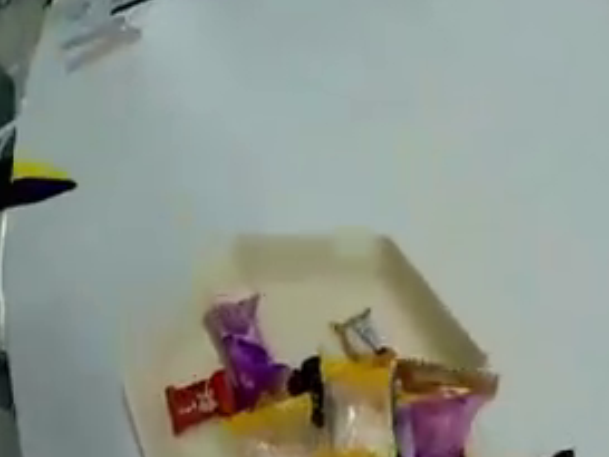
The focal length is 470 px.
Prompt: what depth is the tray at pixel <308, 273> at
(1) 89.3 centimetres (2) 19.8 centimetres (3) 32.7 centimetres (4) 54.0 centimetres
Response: 3

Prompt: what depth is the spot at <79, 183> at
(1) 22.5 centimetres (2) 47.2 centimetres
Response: 2

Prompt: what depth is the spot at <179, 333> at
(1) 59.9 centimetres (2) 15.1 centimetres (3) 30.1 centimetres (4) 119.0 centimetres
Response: 3

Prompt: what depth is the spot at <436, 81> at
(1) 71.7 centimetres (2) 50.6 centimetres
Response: 2

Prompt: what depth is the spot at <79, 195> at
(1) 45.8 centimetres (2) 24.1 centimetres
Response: 1

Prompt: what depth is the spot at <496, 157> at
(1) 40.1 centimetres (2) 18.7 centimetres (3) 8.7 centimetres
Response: 1

